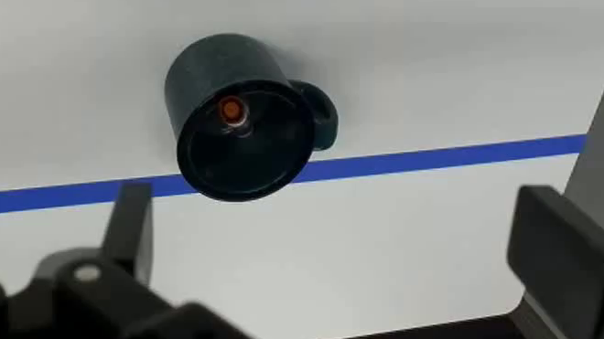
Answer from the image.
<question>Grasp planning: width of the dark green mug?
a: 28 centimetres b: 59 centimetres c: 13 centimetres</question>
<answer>c</answer>
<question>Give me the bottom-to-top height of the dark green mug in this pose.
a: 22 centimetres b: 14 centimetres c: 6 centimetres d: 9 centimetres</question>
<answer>d</answer>
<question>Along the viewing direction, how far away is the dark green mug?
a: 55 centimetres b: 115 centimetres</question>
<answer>a</answer>
